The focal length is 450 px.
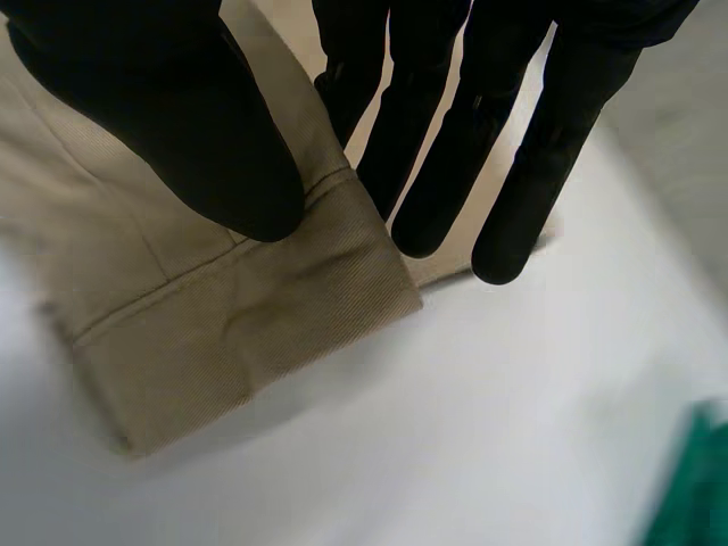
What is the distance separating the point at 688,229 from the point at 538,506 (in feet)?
1.645

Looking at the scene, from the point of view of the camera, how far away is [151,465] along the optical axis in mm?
153

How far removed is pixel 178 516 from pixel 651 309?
0.461 meters

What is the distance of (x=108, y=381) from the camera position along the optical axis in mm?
153

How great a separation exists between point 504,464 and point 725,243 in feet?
1.657

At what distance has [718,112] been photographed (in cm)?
52.6

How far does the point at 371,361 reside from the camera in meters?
0.223

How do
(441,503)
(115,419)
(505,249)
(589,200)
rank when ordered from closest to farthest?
(505,249), (115,419), (441,503), (589,200)

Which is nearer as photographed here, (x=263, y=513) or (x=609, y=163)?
(x=263, y=513)

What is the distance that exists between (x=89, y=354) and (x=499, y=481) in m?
0.202

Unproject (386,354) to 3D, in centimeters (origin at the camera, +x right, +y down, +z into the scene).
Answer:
(1.3, 4.4, 23.1)

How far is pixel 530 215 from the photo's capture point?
122 millimetres

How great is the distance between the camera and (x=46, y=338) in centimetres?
15.2

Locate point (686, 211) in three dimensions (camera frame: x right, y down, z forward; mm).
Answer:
(419, -75, 570)

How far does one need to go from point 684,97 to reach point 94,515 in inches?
27.24

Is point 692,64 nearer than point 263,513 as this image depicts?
No

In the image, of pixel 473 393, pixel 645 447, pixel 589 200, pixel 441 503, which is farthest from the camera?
pixel 589 200

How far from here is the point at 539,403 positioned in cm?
27.9

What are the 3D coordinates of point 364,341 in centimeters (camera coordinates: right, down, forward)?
(0.2, 3.7, 22.7)

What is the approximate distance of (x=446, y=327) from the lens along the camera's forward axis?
264 mm

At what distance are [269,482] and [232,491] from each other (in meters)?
0.014

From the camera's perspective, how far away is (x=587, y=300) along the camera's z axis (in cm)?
37.5
